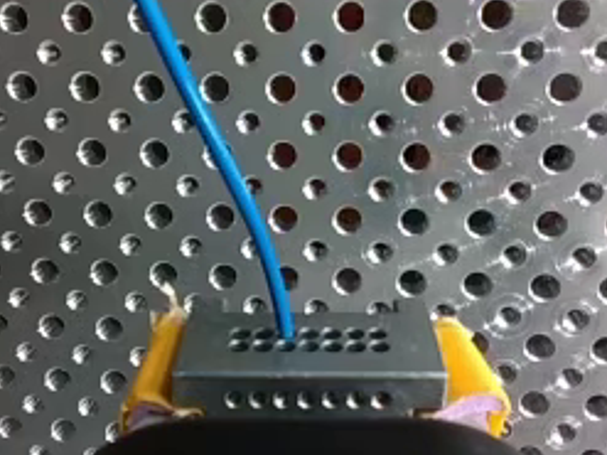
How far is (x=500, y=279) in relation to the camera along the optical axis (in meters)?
0.230

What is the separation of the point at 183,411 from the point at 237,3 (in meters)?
0.137

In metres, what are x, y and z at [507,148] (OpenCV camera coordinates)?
(0.060, -0.023, 0.218)

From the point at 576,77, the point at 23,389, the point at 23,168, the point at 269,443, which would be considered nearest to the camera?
the point at 269,443

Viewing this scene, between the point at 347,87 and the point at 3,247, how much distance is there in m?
0.125

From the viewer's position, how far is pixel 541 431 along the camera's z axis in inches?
9.58

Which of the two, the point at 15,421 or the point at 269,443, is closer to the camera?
the point at 269,443

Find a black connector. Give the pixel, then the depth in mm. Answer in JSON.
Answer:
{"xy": [310, 355], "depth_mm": 112}

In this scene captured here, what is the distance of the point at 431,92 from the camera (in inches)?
8.59

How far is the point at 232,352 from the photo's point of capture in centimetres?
11.3

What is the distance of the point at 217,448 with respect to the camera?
0.081 m

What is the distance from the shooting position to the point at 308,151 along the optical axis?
22.4 centimetres

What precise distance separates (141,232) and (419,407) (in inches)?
5.79

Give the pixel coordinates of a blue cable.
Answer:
[197, 104]

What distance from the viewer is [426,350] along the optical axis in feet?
0.370

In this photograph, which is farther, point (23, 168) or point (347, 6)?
point (23, 168)

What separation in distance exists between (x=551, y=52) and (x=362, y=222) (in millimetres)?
73

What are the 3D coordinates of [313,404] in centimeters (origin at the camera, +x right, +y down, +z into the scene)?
(0.1, 2.6, 11.0)

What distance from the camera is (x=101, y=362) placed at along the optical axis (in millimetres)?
254
